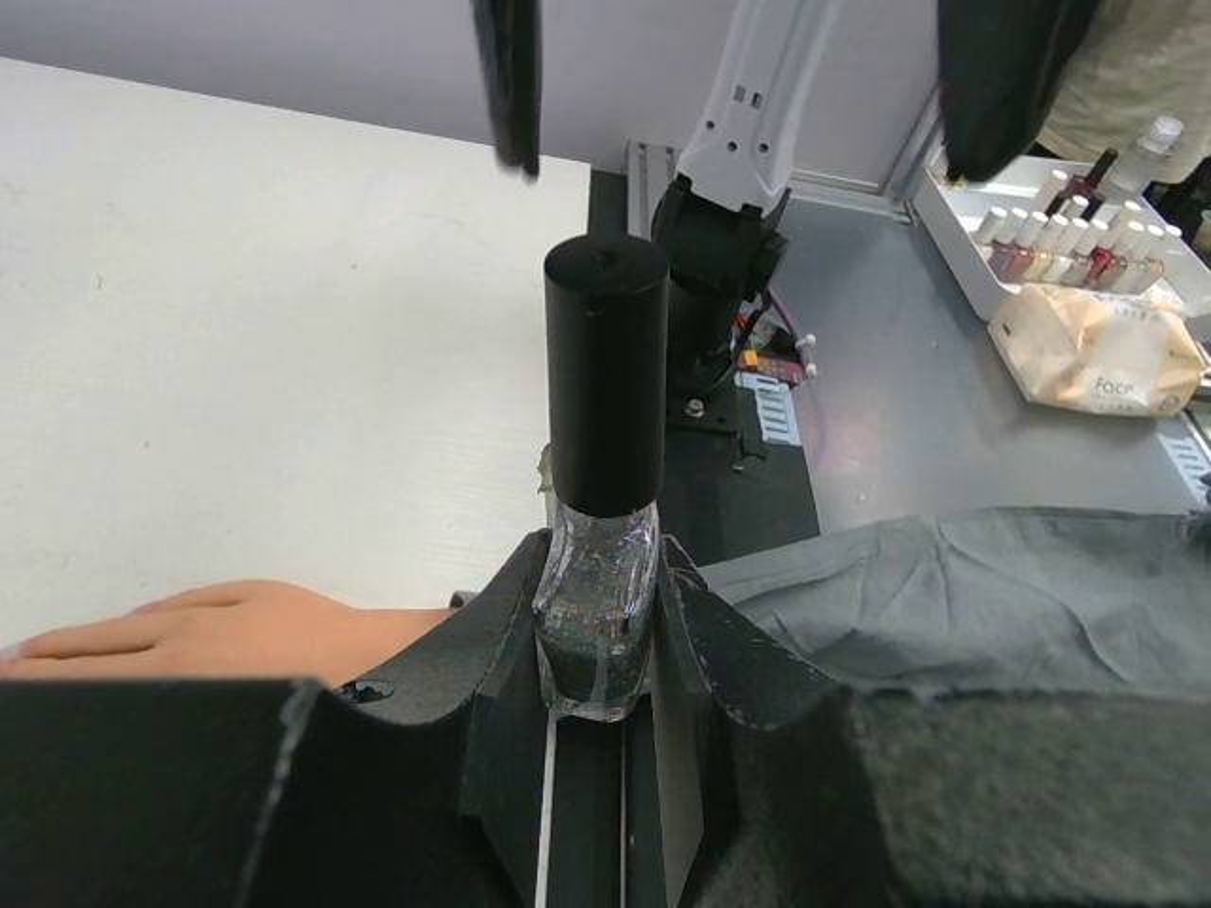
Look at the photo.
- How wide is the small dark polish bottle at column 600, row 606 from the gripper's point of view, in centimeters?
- 1.6 centimeters
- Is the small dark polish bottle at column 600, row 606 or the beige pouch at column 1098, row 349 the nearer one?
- The closer one is the small dark polish bottle.
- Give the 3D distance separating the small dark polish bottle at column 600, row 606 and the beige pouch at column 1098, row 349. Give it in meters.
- My estimate is 0.639 meters.
